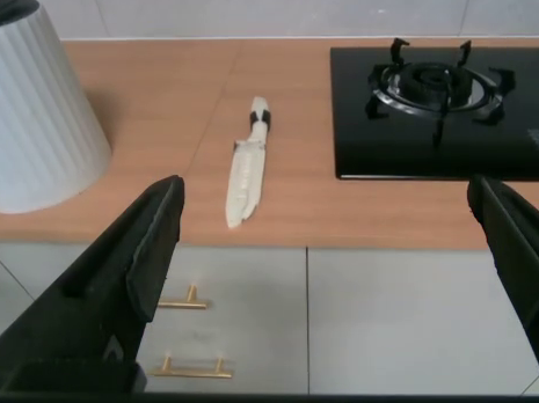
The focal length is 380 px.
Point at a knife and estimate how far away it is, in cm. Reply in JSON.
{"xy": [247, 165], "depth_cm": 47.9}
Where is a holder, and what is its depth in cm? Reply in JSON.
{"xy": [9, 103], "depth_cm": 37.6}
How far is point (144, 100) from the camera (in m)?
0.607
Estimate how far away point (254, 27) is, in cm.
81.2
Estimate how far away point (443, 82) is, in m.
0.612
